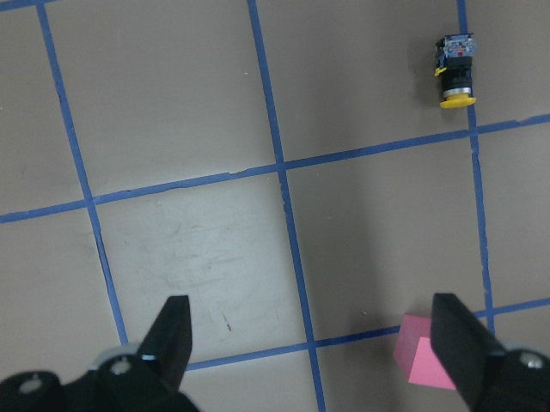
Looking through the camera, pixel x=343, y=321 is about 52.4 cm away.
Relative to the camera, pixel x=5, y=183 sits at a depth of 48.4 cm.
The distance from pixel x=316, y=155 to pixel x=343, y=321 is 21.8 cm.
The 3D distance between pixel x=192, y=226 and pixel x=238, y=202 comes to 6.5 cm.
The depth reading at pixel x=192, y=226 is 49.9 cm.
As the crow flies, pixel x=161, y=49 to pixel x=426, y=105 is 32.0 cm.
